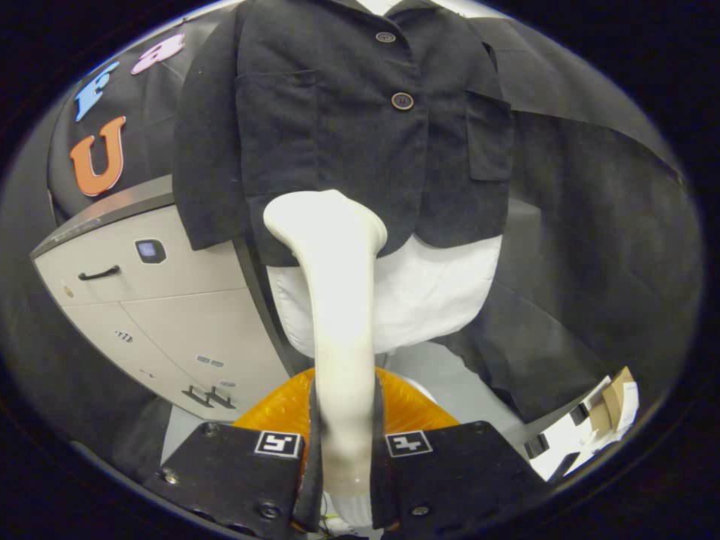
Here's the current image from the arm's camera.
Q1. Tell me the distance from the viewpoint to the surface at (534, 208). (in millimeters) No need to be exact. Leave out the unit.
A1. 625

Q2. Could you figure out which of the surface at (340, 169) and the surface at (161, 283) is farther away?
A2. surface at (161, 283)

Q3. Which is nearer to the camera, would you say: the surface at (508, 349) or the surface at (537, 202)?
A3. surface at (537, 202)

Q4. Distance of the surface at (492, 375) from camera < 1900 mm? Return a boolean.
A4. True

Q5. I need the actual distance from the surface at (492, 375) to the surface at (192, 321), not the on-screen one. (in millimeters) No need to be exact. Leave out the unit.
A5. 1121

